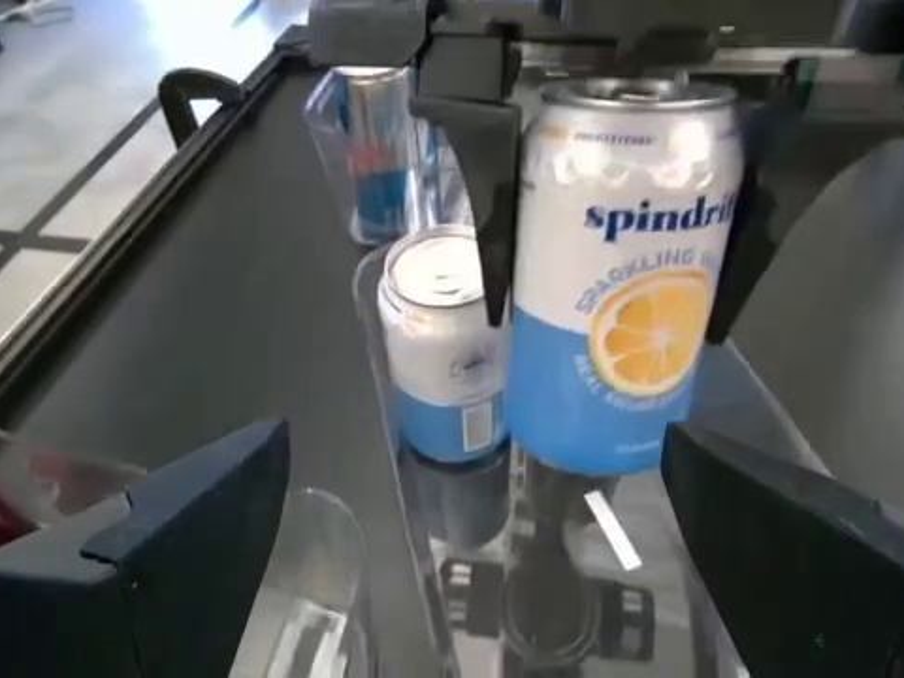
How far is the matching silver-white can at pixel x=447, y=349 beyond where the jaws currently end, along the gripper axis?
about 154 millimeters
Within 20 millimeters, is the end effector aimed at the matching silver-white can at pixel x=447, y=349?
no
